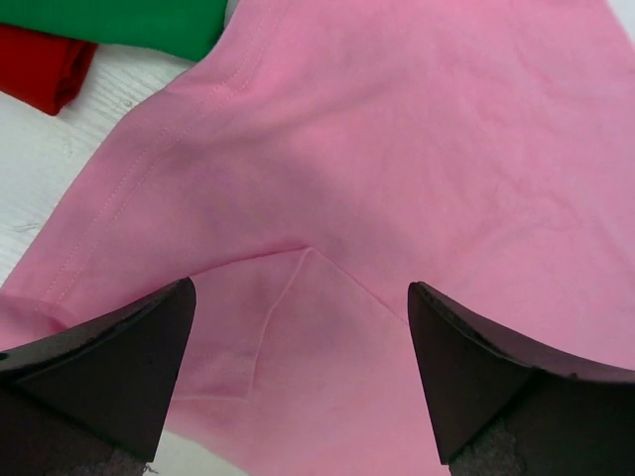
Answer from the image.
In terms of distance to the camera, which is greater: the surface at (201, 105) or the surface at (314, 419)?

surface at (314, 419)

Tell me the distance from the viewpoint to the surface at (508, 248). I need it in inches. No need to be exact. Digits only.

9

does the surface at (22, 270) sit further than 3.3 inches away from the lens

Yes.

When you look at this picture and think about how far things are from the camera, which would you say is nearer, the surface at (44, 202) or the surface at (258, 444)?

surface at (44, 202)

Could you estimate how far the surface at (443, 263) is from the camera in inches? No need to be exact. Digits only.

9

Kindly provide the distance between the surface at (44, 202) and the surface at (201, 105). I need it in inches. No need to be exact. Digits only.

3

